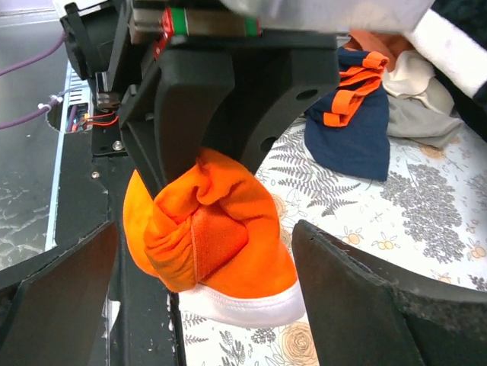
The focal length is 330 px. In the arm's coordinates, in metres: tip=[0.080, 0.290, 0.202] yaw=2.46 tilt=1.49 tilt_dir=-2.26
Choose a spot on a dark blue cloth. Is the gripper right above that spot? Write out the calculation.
Dark blue cloth: pixel (348, 149)
Spot straight below the gripper: (203, 227)
Error right in the picture ~ 0.175 m
Error up in the picture ~ 0.202 m
Picture right, in the arm's axes = (cos(yaw), sin(yaw)) = (cos(2.46), sin(2.46)) = (-0.777, 0.630)
Picture up, in the arm's axes = (-sin(yaw), cos(yaw)) = (-0.630, -0.777)
Move = error right * picture right + error up * picture up = 0.175 * (-0.777, 0.630) + 0.202 * (-0.630, -0.777) = (-0.263, -0.047) m
Target = tip + move = (0.080, 0.290) + (-0.263, -0.047) = (-0.183, 0.243) m
Length of the move = sqrt((-0.263)**2 + (-0.047)**2) = 0.267 m
Lined up (within 0.02 m)? 0.267 >= 0.02, so no
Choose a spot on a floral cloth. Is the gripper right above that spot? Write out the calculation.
Floral cloth: pixel (433, 220)
Spot straight below the gripper: (203, 227)
Error right in the picture ~ 0.254 m
Error up in the picture ~ 0.109 m
Picture right, in the arm's axes = (cos(yaw), sin(yaw)) = (cos(2.46), sin(2.46)) = (-0.777, 0.630)
Picture up, in the arm's axes = (-sin(yaw), cos(yaw)) = (-0.630, -0.777)
Move = error right * picture right + error up * picture up = 0.254 * (-0.777, 0.630) + 0.109 * (-0.630, -0.777) = (-0.266, 0.075) m
Target = tip + move = (0.080, 0.290) + (-0.266, 0.075) = (-0.186, 0.365) m
Length of the move = sqrt((-0.266)**2 + 0.075**2) = 0.276 m
Lined up (within 0.02 m)? 0.276 >= 0.02, so no
